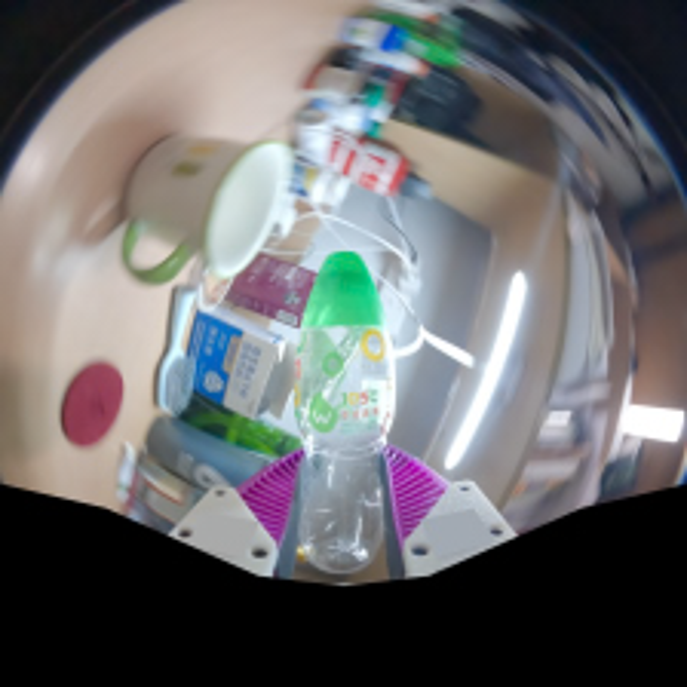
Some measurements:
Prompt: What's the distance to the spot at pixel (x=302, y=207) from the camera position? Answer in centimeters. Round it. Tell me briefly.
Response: The distance between the lens and the spot at pixel (x=302, y=207) is 46 centimeters.

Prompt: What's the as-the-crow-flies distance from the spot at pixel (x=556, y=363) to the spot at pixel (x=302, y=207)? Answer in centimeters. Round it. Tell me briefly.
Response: distance from the spot at pixel (x=556, y=363) to the spot at pixel (x=302, y=207) is roughly 49 centimeters

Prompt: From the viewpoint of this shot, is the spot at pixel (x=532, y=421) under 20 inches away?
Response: yes

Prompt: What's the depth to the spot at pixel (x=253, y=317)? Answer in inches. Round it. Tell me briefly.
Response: The range from the camera to the spot at pixel (x=253, y=317) is 16 inches.

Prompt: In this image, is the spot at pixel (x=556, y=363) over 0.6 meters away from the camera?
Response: no

